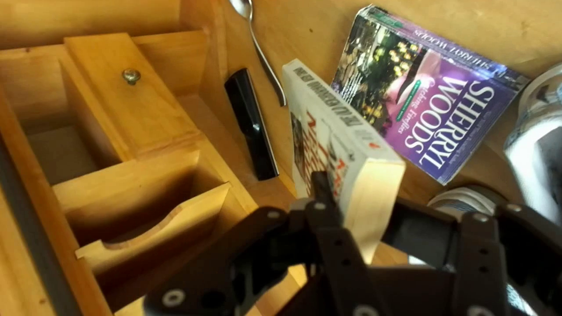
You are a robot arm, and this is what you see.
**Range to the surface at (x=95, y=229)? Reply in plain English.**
38.4 cm.

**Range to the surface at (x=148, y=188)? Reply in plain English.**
40.1 cm.

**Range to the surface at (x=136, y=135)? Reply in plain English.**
37.0 cm.

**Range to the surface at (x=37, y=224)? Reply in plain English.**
28.0 cm.

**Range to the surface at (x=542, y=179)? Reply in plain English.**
21.7 cm.

